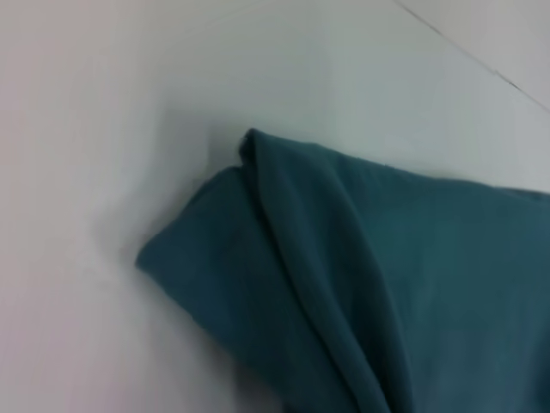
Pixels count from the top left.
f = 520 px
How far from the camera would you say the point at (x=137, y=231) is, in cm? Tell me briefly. The depth of the point at (x=137, y=231) is 20cm.
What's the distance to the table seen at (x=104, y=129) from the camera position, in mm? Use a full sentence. The z-distance from the camera to the table seen at (x=104, y=129) is 200mm.
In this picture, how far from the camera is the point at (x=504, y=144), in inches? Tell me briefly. From the lens, the point at (x=504, y=144) is about 17in away.
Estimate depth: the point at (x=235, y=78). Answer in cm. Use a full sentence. Looking through the camera, the point at (x=235, y=78) is about 25cm away.
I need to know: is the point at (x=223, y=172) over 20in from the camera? no
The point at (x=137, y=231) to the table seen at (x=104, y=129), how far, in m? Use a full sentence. The direct distance between the point at (x=137, y=231) and the table seen at (x=104, y=129) works out to 0.04m.
